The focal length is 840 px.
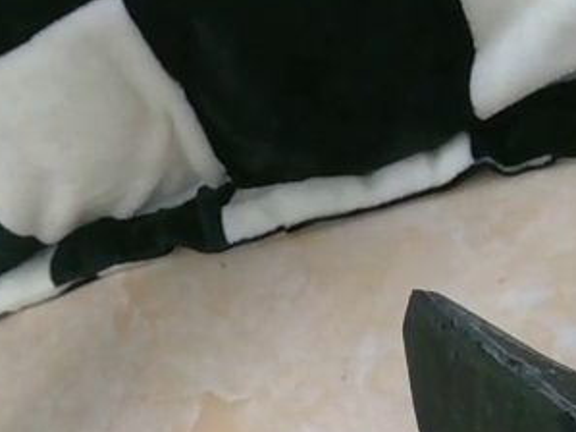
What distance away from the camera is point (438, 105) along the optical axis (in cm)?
40.3

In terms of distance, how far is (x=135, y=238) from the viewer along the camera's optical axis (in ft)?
1.650

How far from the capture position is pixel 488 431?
0.113m

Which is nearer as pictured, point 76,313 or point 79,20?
point 79,20

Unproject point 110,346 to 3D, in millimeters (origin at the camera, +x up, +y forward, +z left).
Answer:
(-74, 472, 102)

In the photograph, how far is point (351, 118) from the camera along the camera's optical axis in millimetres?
417

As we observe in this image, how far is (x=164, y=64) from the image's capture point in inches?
16.13

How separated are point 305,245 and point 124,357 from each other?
0.118 metres

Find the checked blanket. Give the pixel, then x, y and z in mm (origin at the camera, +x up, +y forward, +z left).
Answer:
[313,20], at (91, 391, -11)

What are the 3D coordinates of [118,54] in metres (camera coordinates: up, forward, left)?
(0.081, 0.409, 0.085)

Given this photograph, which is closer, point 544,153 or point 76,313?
point 544,153

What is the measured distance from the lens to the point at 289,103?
1.362 ft

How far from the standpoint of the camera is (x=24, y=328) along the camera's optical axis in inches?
20.60

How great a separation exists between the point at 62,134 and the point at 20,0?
7.4cm

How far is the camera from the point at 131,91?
42.5 centimetres

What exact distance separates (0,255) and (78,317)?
67 millimetres

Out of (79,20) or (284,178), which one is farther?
(284,178)

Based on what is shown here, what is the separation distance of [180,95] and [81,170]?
81mm
